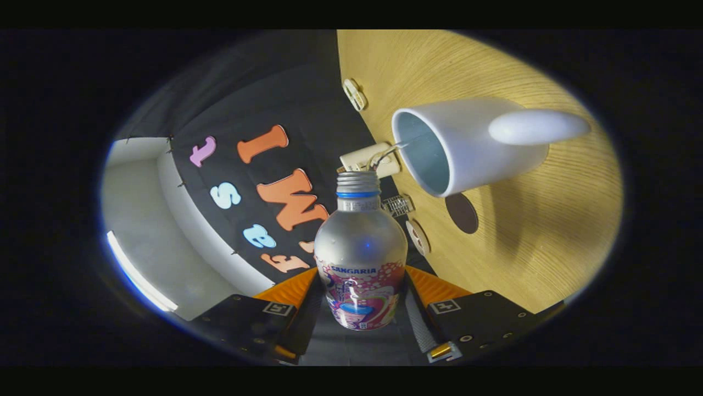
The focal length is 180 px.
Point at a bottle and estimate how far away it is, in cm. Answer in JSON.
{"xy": [360, 238], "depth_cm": 9.7}
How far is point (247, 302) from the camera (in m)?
0.069
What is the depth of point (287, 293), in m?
0.093
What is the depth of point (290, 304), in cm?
7.5
